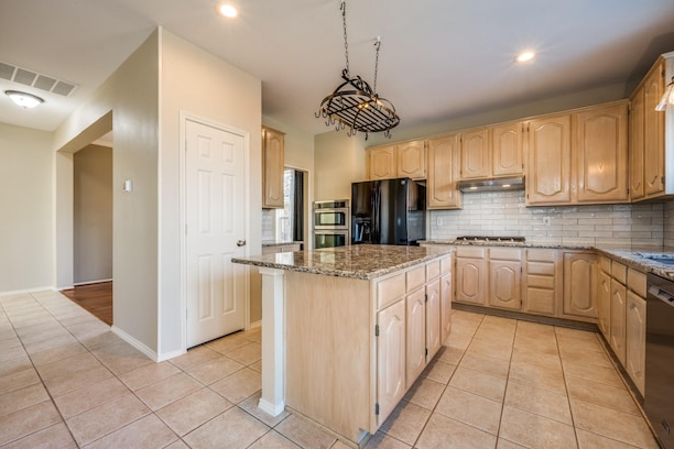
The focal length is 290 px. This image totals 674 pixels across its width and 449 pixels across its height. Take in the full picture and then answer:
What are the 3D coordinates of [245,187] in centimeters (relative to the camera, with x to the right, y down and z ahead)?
(-99, -39, 303)

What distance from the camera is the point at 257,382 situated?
206 centimetres

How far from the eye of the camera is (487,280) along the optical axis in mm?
3559

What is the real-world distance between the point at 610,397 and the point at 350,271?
202 centimetres

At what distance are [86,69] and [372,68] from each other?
3025 millimetres

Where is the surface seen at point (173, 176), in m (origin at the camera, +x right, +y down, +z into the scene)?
(-1.41, -0.41, 2.44)

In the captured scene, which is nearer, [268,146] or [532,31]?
[532,31]

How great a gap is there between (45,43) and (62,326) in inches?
114

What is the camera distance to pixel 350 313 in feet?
4.82

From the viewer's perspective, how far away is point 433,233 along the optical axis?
4.48 meters

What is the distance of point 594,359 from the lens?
2.43 metres

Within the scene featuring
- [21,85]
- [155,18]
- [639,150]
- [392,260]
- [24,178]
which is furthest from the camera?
[24,178]

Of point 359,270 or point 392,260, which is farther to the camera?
point 392,260

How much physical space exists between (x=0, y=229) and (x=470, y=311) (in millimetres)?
7196

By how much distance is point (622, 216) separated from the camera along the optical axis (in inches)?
131

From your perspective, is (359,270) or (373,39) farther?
(373,39)

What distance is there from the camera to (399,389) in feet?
5.43

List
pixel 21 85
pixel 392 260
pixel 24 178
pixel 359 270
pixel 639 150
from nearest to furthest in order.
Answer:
1. pixel 359 270
2. pixel 392 260
3. pixel 639 150
4. pixel 21 85
5. pixel 24 178

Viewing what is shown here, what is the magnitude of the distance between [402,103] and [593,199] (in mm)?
2463

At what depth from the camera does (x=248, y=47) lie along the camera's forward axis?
262cm

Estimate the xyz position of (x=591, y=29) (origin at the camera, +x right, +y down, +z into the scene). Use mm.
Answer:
(2068, -1588, 2363)

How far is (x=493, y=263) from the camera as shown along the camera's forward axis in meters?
3.52

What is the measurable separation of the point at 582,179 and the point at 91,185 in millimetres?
7840
